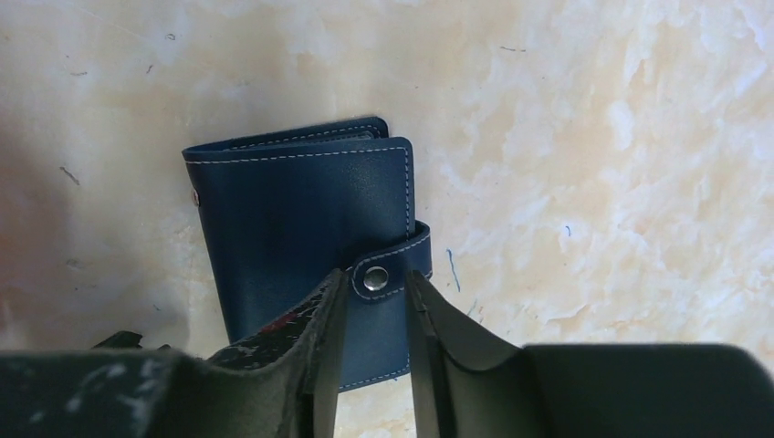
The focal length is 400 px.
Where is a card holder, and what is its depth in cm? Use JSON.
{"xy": [305, 191], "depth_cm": 13.8}
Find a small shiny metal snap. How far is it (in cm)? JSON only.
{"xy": [374, 278], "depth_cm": 15.3}
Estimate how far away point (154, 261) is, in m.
0.144
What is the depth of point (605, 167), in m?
0.199
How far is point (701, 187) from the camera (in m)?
0.226
